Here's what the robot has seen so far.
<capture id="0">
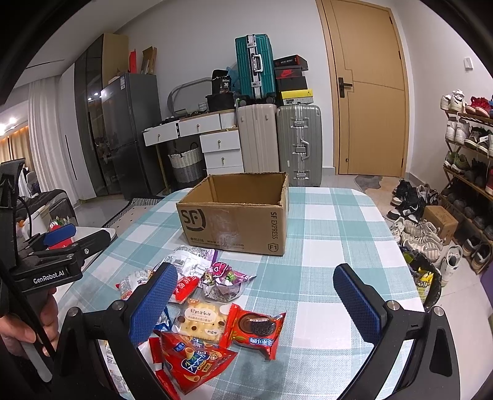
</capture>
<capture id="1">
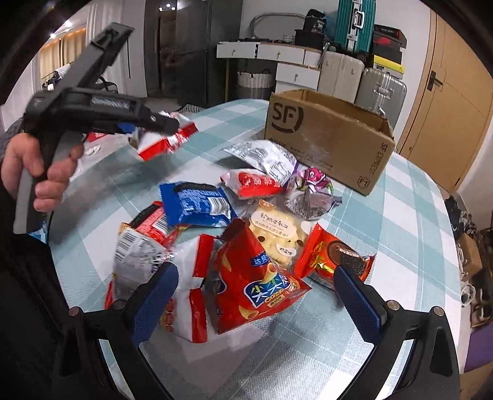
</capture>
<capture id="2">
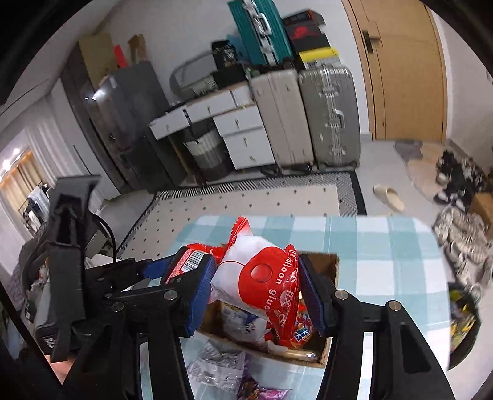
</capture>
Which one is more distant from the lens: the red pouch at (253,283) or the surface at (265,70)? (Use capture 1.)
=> the surface at (265,70)
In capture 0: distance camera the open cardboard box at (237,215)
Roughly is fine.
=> ~311 mm
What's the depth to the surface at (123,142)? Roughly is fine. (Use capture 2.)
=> ~1653 mm
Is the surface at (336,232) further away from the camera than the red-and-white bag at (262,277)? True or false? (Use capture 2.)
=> true
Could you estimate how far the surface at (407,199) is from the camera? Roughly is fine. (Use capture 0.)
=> ~1244 mm
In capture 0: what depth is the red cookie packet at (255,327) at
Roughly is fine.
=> ~196 mm
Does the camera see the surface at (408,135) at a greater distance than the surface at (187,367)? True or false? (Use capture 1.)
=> true
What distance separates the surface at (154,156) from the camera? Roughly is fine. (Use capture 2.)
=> ~1683 mm
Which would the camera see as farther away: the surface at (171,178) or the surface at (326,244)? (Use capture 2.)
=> the surface at (171,178)
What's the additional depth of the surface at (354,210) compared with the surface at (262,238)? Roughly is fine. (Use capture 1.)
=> ~50 mm
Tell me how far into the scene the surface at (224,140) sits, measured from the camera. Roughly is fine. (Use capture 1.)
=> ~348 mm
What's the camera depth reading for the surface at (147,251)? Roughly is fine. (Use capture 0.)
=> ~397 mm
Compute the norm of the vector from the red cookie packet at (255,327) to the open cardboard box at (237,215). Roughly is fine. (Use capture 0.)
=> ~177 mm
